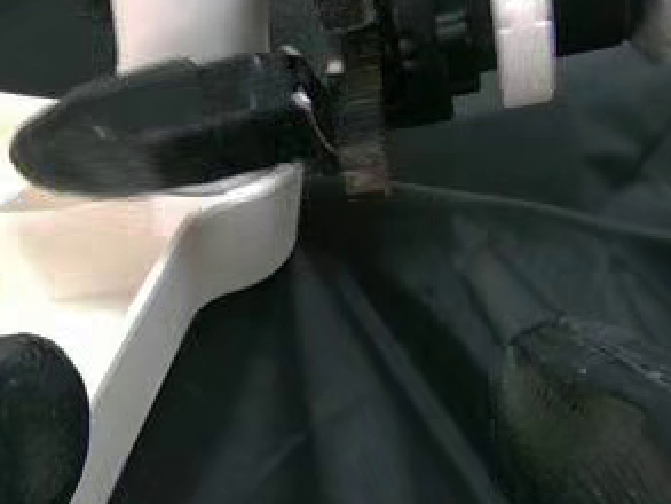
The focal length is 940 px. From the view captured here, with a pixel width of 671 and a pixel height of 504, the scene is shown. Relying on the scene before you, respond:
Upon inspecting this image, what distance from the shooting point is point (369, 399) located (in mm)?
219

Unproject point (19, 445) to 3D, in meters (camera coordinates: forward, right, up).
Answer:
(0.080, -0.028, -0.017)

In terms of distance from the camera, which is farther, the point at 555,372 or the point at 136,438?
the point at 136,438

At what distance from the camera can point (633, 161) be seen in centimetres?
29.8

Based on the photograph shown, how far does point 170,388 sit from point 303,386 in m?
0.032

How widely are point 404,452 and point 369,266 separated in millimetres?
57

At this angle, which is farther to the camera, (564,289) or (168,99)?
(564,289)

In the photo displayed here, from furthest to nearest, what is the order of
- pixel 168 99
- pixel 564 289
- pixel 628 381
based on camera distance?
pixel 564 289 > pixel 168 99 > pixel 628 381

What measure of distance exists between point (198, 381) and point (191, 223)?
0.142ft

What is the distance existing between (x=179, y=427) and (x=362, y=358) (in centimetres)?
4.8

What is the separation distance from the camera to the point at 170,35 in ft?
0.619

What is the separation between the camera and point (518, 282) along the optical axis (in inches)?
9.77

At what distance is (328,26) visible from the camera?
179 mm

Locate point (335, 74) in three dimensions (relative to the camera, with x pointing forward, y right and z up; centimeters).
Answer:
(17.9, 0.0, 3.3)

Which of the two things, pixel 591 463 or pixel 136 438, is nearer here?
pixel 591 463

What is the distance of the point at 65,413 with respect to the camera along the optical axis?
94mm

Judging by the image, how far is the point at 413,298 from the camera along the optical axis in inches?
9.50

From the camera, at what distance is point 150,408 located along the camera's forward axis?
204 millimetres

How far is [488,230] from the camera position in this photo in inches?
10.27

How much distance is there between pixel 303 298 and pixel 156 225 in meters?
0.057

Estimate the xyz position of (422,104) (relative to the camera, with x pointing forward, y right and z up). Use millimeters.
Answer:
(193, 17, 29)

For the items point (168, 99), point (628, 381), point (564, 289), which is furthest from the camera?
point (564, 289)
